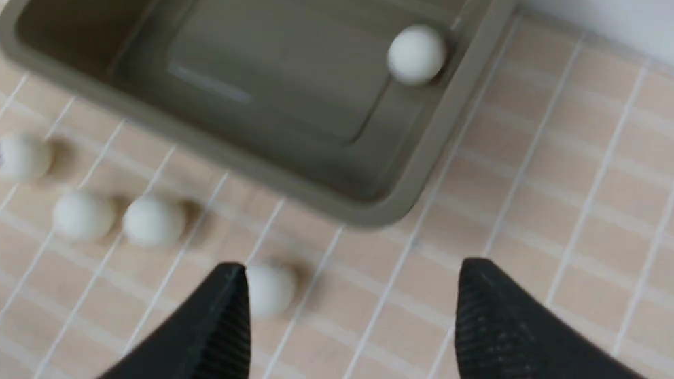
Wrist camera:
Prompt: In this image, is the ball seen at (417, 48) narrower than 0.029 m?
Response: no

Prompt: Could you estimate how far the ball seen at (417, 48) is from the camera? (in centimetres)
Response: I'd estimate 44.1 cm.

